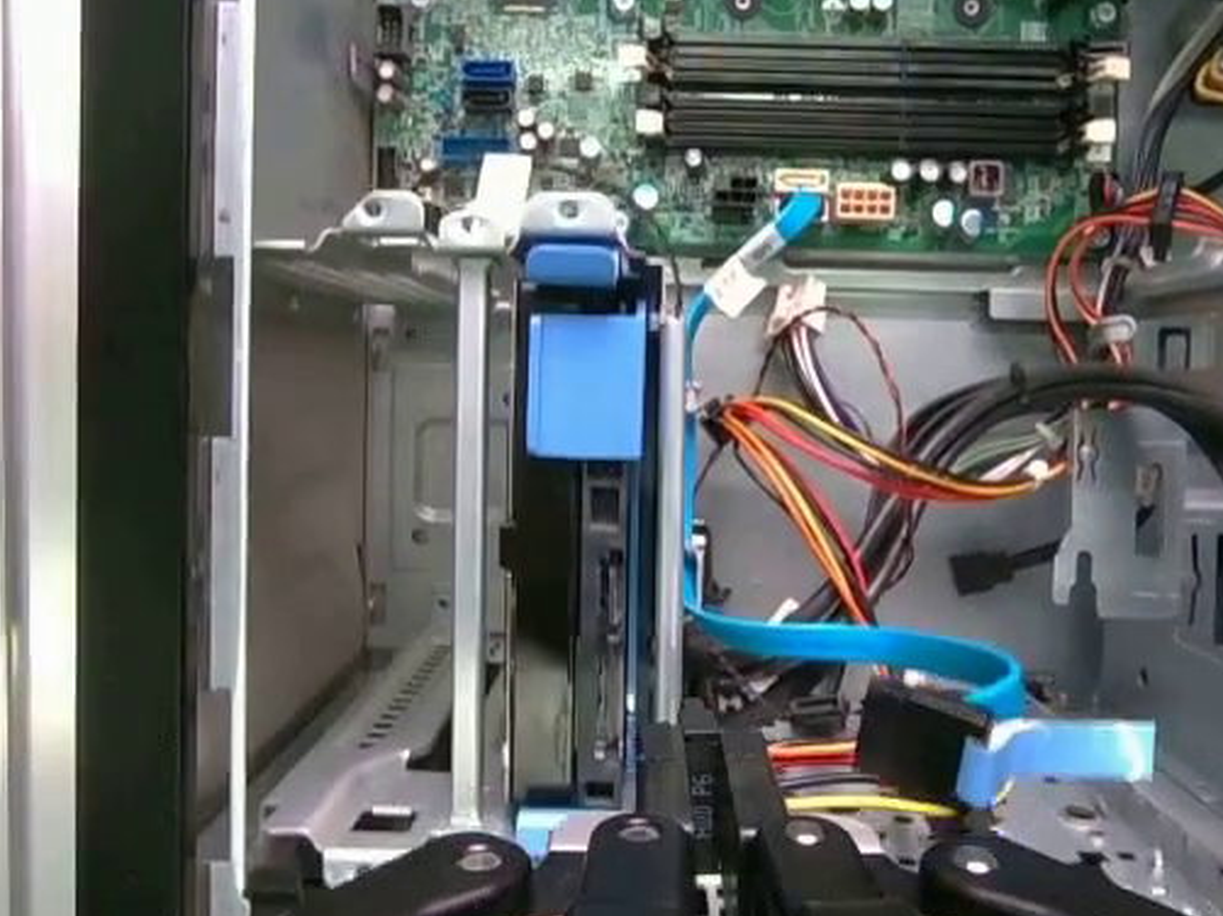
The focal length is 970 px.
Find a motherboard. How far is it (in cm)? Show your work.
Pixel: (697, 3)
Edges: (378, 28), (1121, 28)
Size in the image = 1121 − 378 = 743 px
True size ≈ 24.2 cm
Distance = focal length × true size / size in the image = 970 × 24.2 / 743 = 31.6 cm
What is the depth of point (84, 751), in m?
0.163
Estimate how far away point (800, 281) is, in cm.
32.1
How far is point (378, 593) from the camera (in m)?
0.333
